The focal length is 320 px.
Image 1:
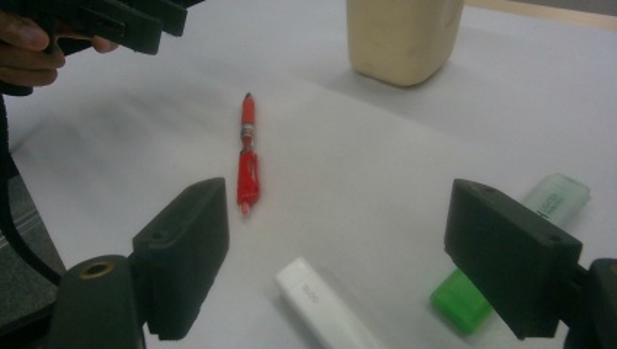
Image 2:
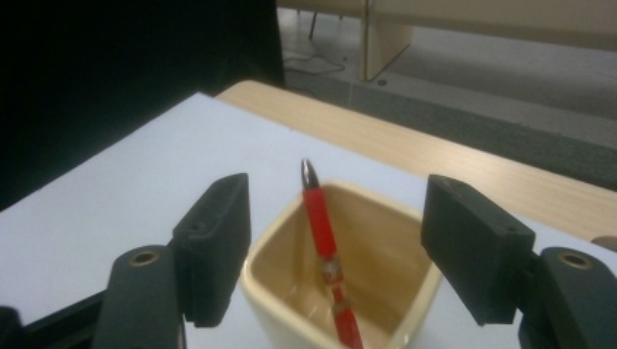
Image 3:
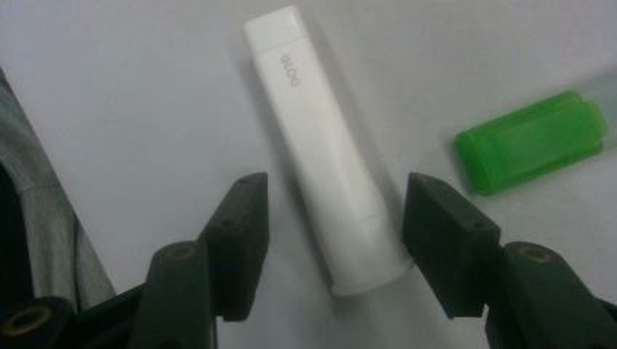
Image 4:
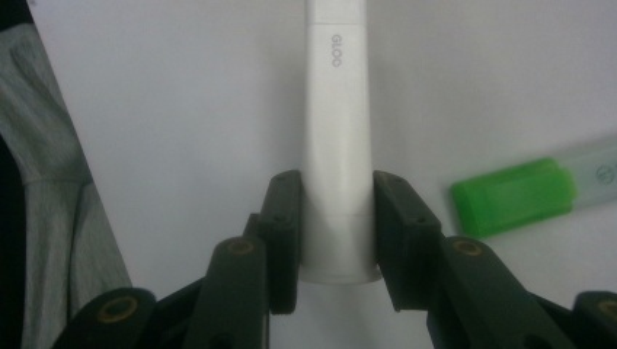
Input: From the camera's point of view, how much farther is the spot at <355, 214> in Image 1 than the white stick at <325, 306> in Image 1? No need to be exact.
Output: Something like 2 inches.
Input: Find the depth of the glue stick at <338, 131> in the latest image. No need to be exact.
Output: It's about 3 inches away.
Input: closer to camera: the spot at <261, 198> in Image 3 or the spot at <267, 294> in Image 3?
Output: The spot at <261, 198> in Image 3 is closest.
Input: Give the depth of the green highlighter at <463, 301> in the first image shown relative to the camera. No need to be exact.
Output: Looks like 6 inches.
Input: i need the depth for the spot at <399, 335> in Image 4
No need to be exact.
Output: Its depth is about 5 inches.
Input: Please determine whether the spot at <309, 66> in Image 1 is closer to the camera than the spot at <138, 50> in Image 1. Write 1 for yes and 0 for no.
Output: 0
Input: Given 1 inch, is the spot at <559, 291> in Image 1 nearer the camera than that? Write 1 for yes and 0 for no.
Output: 0
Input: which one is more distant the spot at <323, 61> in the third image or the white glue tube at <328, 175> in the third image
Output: Looks like the spot at <323, 61> in the third image.
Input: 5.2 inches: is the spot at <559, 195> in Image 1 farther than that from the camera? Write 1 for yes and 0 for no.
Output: 1
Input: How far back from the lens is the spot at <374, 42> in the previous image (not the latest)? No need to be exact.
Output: Maybe 5 inches.
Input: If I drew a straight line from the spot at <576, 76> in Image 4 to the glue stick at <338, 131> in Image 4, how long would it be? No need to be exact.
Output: Roughly 5 inches.
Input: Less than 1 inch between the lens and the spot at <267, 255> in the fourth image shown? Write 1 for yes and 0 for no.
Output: 0
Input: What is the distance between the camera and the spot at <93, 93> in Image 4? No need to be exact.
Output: The depth is 5 inches.
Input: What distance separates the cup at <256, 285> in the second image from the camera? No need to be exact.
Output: It's about 6 inches away.
